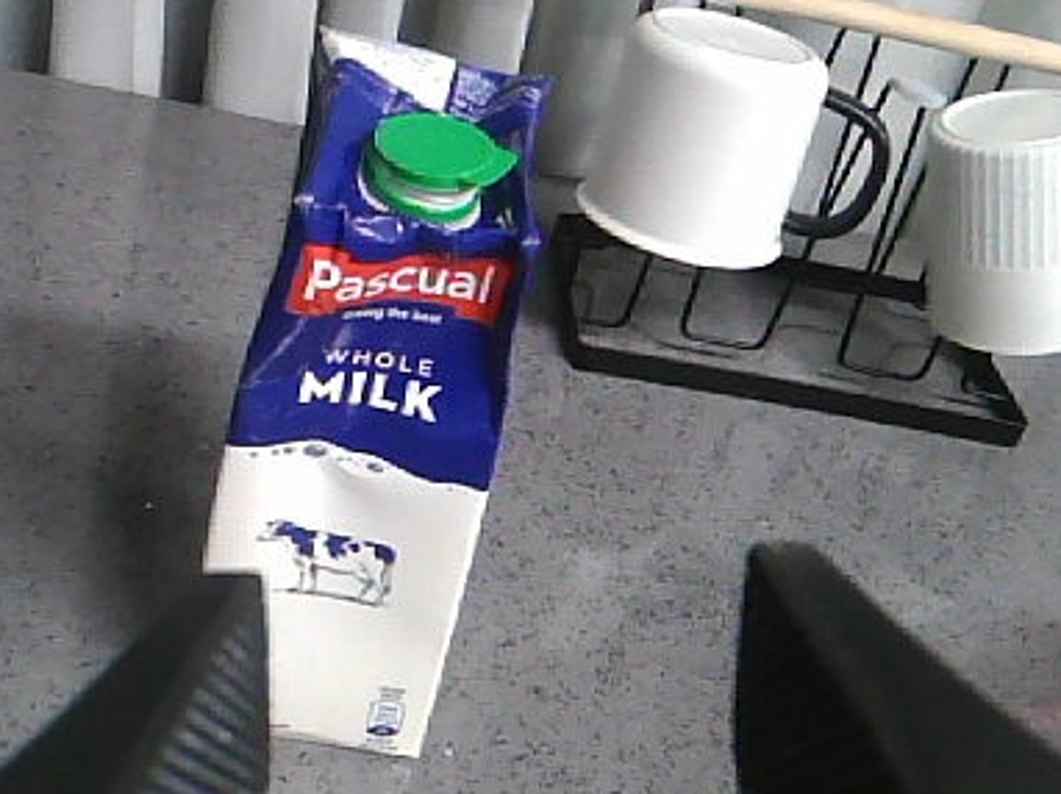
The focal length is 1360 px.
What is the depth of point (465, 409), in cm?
35.7
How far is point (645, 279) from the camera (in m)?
0.703
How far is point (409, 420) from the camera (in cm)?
35.8
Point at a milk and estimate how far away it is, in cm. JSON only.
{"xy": [370, 423], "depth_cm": 35.9}
